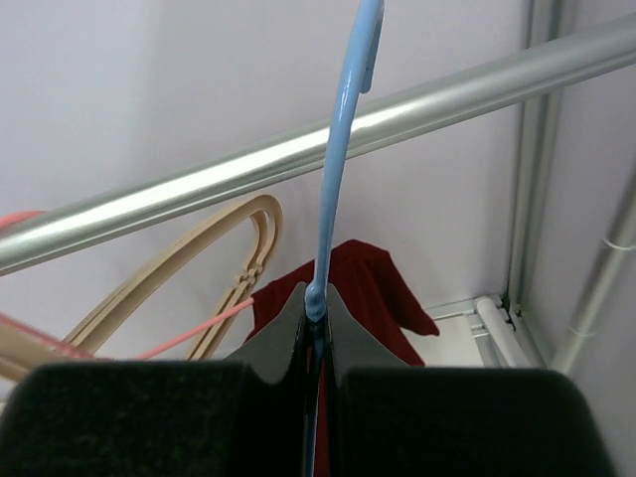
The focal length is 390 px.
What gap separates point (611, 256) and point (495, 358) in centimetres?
36.4

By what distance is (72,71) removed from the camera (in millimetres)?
350

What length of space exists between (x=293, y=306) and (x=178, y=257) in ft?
0.684

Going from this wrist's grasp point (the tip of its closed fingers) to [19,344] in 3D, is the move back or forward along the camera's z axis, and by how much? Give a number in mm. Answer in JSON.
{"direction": "forward", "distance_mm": 61}

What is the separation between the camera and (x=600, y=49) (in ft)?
0.500

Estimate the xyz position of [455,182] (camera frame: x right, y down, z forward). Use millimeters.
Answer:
(167, -74, 486)

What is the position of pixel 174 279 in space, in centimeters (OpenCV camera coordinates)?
(-22.1, 5.7, 57.8)

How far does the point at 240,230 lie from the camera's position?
51.4cm

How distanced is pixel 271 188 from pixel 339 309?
1.215 ft

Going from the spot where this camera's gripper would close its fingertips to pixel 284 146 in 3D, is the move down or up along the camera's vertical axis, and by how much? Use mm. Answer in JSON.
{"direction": "up", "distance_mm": 54}

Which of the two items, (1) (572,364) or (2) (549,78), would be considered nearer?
(2) (549,78)

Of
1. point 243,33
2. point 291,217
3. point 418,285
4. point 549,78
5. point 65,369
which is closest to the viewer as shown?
point 65,369

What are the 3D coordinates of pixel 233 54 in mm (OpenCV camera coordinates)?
(-81, -170, 351)

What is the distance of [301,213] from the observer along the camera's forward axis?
1.635 ft

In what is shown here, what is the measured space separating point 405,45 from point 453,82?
0.238 metres

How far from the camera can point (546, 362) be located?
1.881 ft

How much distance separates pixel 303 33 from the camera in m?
0.343

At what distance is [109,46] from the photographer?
1.107 ft

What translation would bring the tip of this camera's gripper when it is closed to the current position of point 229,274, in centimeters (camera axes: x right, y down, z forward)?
(-13.7, 3.3, 42.7)

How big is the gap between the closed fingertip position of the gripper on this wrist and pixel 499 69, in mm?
111

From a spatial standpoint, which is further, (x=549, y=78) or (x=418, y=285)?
(x=418, y=285)

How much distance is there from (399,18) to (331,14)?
0.061m

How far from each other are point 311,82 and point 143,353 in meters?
0.597

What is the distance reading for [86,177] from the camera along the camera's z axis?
17.05 inches

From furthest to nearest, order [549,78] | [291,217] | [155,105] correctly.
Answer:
[291,217] → [155,105] → [549,78]

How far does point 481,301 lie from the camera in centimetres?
65.0

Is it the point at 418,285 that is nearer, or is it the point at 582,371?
the point at 582,371
